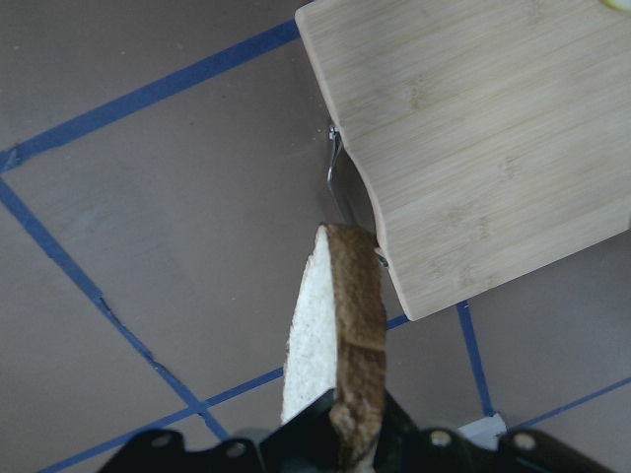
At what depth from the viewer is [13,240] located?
0.273 m

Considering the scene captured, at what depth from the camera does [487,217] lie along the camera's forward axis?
1.038 feet

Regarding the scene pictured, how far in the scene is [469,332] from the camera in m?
0.404

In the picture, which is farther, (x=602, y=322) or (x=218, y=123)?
(x=602, y=322)

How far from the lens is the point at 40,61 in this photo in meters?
0.227

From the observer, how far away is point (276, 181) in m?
0.288

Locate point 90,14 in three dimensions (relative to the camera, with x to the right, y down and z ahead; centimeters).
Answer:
(-11.0, -10.8, 22.1)

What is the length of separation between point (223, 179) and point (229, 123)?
3.6 centimetres

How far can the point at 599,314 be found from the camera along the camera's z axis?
0.429 m

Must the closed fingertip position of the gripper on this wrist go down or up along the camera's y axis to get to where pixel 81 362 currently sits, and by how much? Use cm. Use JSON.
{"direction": "down", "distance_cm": 3.4}

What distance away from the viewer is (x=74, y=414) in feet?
1.180

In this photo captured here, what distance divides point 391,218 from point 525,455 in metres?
0.208

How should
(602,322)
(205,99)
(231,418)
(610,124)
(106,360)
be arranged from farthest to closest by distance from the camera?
(602,322), (231,418), (106,360), (610,124), (205,99)

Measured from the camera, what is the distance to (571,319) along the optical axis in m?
0.423

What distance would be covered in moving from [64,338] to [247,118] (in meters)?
0.202

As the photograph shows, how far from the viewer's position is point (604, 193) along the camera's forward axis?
33.1 cm

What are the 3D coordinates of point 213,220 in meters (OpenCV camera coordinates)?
(-0.067, -0.010, 0.294)

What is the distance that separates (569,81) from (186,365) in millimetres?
329

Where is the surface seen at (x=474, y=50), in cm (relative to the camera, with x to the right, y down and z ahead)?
(8.7, -10.3, 25.2)

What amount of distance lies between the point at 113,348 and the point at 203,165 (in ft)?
0.521

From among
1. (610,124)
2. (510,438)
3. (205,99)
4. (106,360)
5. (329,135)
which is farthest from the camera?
(106,360)

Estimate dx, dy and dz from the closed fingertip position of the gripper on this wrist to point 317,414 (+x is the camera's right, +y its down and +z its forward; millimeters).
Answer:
(-12, -10, -36)

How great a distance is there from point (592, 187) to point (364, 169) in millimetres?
172

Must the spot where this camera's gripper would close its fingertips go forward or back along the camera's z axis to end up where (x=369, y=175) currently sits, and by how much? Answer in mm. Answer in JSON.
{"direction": "forward", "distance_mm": 122}

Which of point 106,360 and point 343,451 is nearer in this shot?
point 343,451

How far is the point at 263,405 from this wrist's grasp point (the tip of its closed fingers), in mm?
262

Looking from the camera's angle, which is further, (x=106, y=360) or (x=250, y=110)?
(x=106, y=360)
